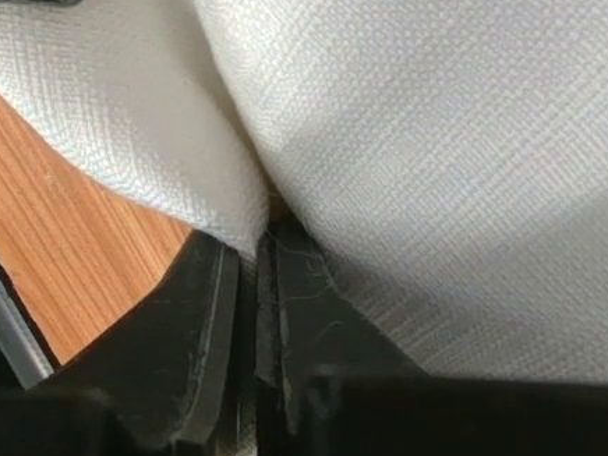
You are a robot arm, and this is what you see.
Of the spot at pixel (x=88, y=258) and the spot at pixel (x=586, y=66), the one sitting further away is the spot at pixel (x=88, y=258).
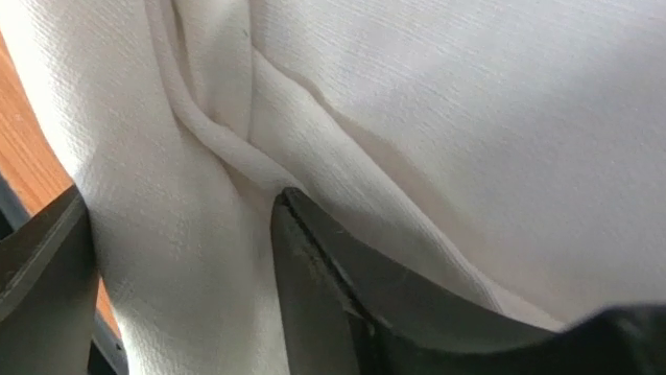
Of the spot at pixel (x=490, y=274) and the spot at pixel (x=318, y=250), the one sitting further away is the spot at pixel (x=490, y=274).
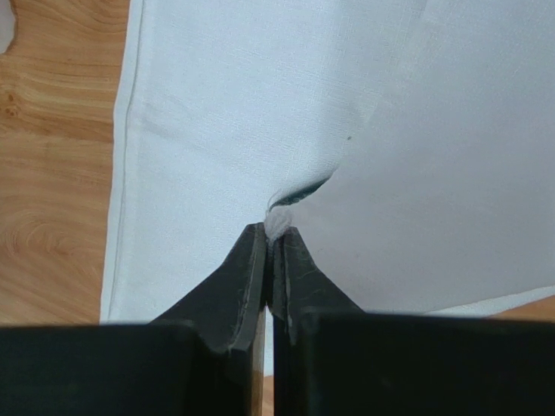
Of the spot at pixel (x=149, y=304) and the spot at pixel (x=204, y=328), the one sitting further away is the spot at pixel (x=149, y=304).
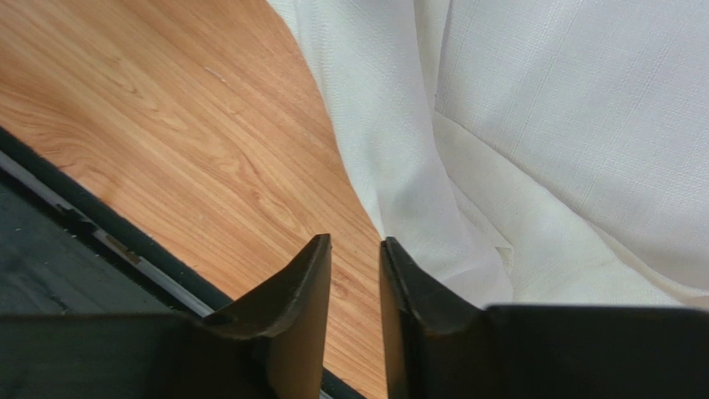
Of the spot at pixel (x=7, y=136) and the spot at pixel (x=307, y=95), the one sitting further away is the spot at pixel (x=7, y=136).
